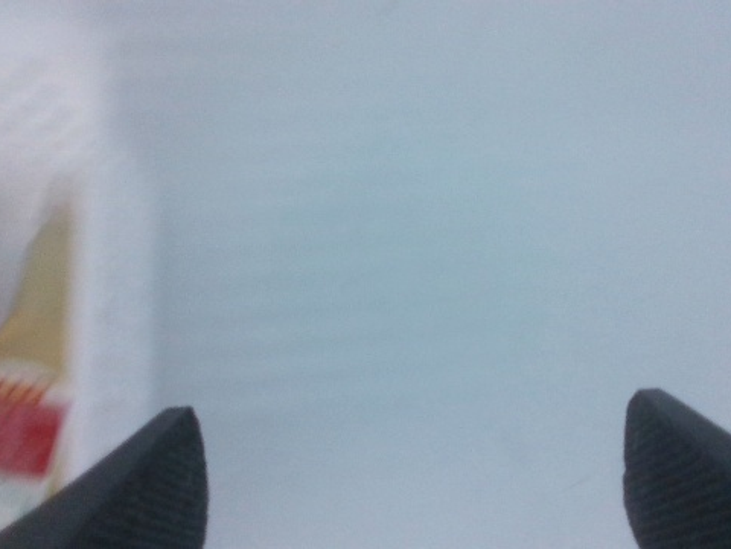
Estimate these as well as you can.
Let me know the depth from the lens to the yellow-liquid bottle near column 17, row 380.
Close to 10.4 inches.
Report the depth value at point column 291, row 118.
Estimated at 15.2 inches.
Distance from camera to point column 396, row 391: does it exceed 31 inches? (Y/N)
N
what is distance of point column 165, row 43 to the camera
Its depth is about 15.5 inches.
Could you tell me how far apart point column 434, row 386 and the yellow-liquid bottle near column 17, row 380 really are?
7.4 inches
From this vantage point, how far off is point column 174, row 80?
15.3 inches from the camera.
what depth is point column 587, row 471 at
About 13.7 inches.
